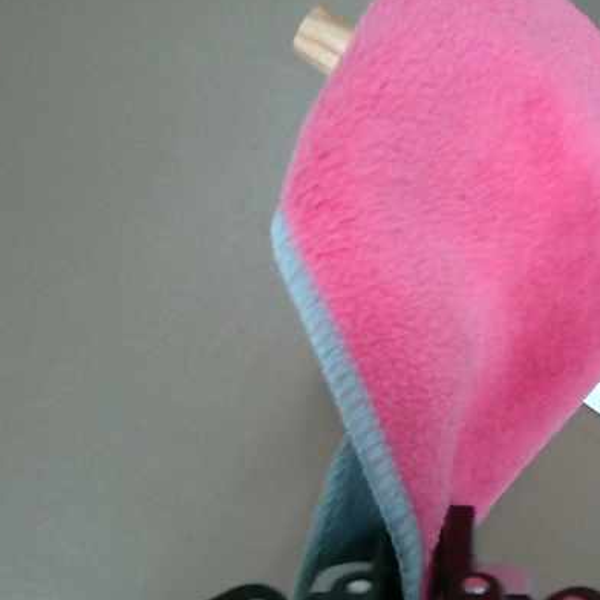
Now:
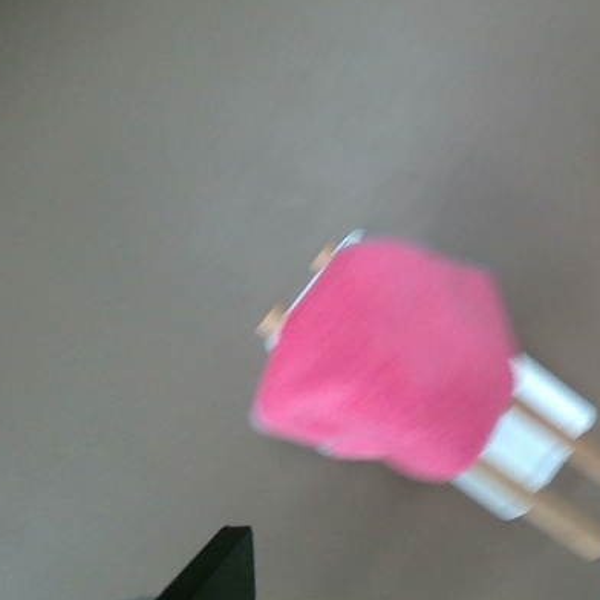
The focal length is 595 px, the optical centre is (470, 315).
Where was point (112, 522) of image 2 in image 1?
[62, 481]
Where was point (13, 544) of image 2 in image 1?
out of view
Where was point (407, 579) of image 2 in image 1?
[504, 553]
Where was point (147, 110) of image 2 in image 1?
out of view
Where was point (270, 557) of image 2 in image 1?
[302, 528]
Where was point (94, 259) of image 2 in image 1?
[19, 77]
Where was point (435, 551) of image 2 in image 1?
[541, 511]
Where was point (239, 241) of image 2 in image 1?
[240, 51]
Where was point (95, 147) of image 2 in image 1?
out of view
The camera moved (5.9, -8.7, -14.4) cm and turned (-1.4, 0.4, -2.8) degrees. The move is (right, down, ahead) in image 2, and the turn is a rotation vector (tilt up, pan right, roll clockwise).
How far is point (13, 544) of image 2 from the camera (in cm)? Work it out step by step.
Same point in image 1: out of view, so can't triangulate
Depth by eye ≈ 41.1 cm
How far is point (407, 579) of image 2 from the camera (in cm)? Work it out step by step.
Same point in image 1: (504, 553)
Lens distortion: small
Without the rotation = (504, 553) rotated by (1.4, -0.4, 2.8) degrees = (488, 537)
Disparity in x = 488 − 407 = 81 px
Pixels from centre = 488 − 470 = 18 px
Depth = (focal length × move right − pixels from centre × move ahead) / disparity = (595 × 5.9 − 18 × (-14.4)) / 81 = (3510.5 − (-259.2)) / 81 = 3769.7 / 81 = 46.5 cm
